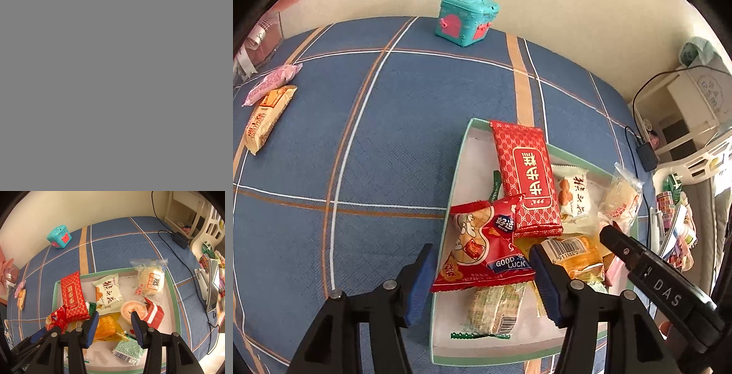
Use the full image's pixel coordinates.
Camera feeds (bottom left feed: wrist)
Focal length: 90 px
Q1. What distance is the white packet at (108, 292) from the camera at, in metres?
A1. About 0.181 metres from the camera.

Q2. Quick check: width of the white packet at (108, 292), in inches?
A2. 2.1 inches or so.

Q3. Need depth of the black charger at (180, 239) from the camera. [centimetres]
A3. Its depth is about 21.3 centimetres.

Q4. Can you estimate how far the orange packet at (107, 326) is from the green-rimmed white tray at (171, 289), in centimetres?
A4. Approximately 15.8 centimetres.

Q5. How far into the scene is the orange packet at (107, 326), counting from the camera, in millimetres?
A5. It's 134 millimetres away.

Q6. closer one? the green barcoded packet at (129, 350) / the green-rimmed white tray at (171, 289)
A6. The green barcoded packet is in front.

